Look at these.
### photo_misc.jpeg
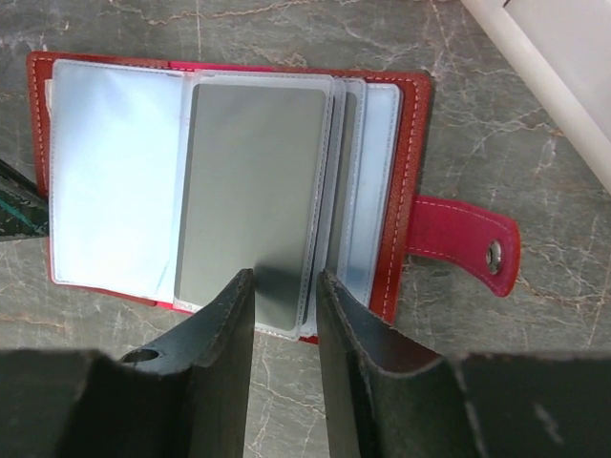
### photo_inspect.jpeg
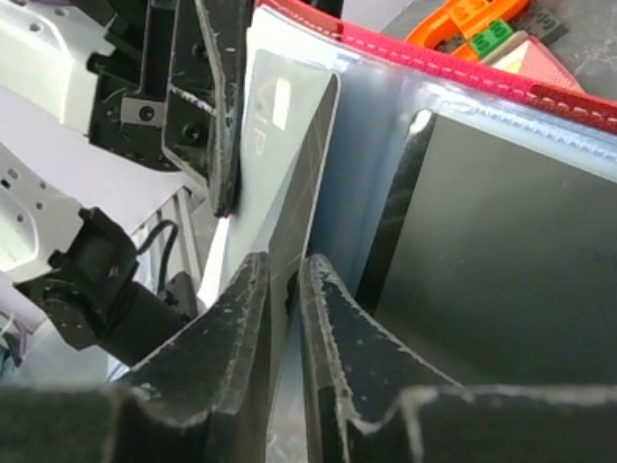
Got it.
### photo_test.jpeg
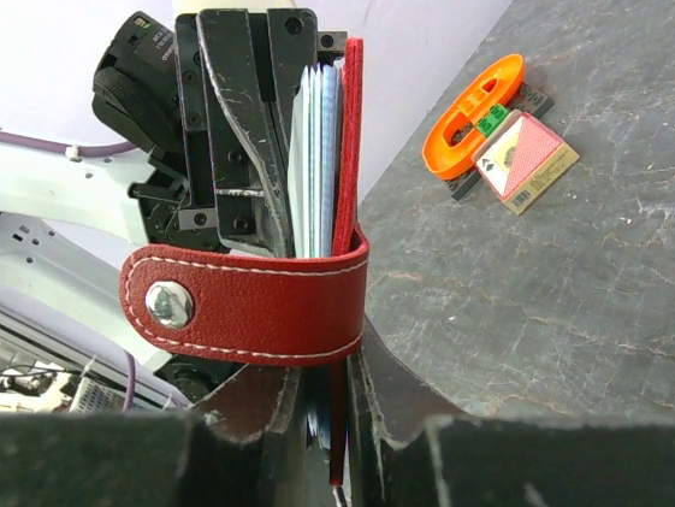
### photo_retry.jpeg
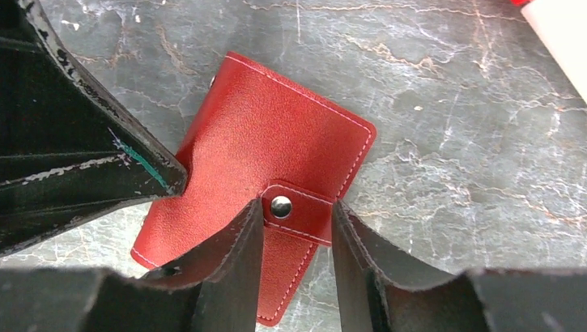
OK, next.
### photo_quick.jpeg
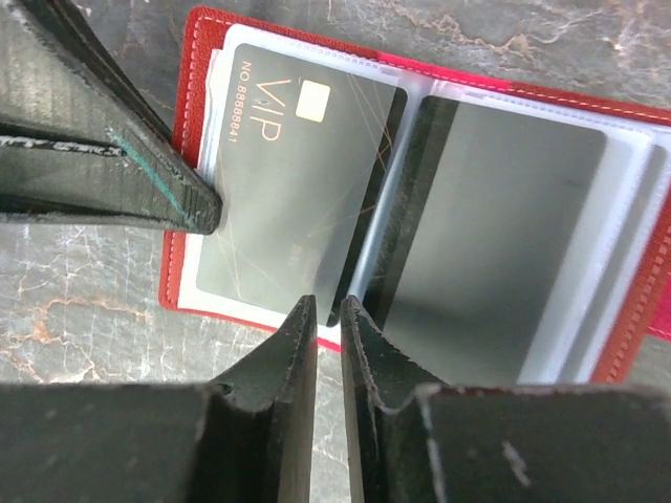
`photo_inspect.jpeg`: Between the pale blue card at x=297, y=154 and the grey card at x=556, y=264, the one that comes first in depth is the grey card.
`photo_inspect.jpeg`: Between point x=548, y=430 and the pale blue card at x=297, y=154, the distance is 123mm.
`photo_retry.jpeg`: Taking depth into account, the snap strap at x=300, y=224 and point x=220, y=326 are 90mm apart.
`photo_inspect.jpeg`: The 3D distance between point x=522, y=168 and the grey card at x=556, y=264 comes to 19mm.
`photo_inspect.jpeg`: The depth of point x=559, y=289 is 127mm.
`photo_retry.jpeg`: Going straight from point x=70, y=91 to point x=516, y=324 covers 115mm.
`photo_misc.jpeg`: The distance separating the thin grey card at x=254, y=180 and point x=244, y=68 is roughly 48mm.
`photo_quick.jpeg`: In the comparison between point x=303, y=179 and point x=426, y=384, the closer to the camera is point x=426, y=384.
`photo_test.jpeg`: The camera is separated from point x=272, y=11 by 219mm.
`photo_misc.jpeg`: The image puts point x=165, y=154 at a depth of 160mm.
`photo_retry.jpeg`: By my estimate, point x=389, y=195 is 173mm from the camera.
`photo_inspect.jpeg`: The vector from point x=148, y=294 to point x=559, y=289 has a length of 498mm.
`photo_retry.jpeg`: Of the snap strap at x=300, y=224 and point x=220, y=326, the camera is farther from the snap strap at x=300, y=224.
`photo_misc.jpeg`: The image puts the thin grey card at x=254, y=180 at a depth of 149mm.
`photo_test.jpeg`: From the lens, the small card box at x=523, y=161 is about 432mm away.
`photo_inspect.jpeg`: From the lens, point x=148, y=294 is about 587mm away.
